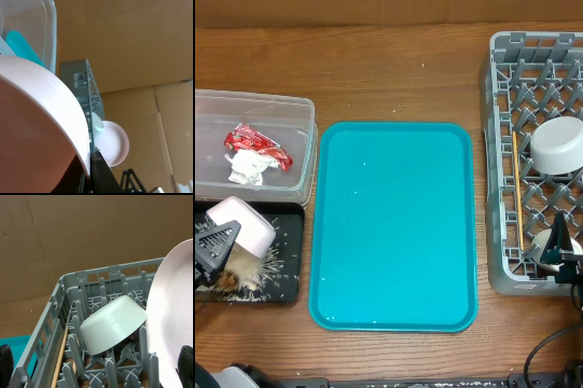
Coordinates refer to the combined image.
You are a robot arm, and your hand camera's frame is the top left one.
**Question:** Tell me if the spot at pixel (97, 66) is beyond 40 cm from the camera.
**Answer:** Yep.

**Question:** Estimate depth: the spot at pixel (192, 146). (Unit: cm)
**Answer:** 105.8 cm.

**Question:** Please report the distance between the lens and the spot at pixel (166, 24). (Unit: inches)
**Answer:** 27.2 in.

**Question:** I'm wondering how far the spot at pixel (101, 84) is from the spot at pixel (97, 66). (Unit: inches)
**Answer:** 7.9 in.

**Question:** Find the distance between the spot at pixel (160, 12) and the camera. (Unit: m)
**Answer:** 0.634 m.

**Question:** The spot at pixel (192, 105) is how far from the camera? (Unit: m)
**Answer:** 1.146 m.

